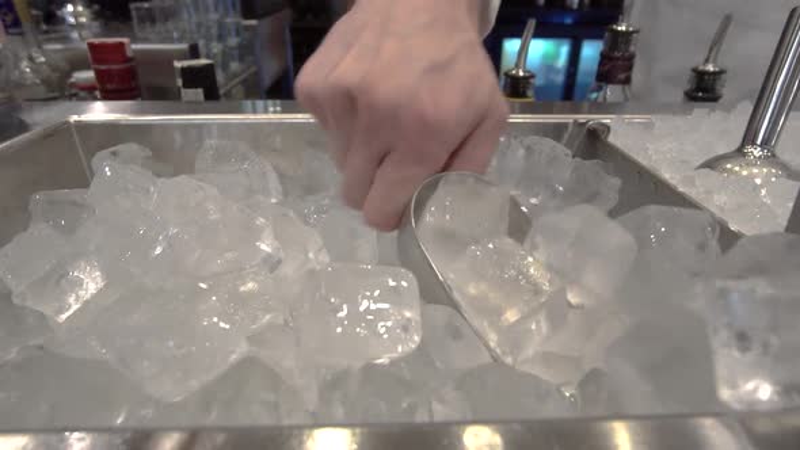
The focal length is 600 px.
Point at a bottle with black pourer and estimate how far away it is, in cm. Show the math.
Pixel: (709, 69)
Edges: (698, 100), (728, 14)
Apparent span = √((728 - 698)² + (100 - 14)²) = 91 px
Physical span ≈ 9.0 cm
Depth = focal length · physical span / apparent span = 600 · 9.0 / 91 = 59.3 cm
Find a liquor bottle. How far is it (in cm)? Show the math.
Pixel: (616, 64)
Edges: (606, 102), (625, 21)
Apparent span = √((625 - 606)² + (102 - 21)²) = 83 px
Physical span ≈ 8.0 cm
Depth = focal length · physical span / apparent span = 600 · 8.0 / 83 = 57.8 cm
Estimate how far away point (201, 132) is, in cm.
48.0
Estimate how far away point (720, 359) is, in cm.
20.6
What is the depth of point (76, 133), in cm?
47.1
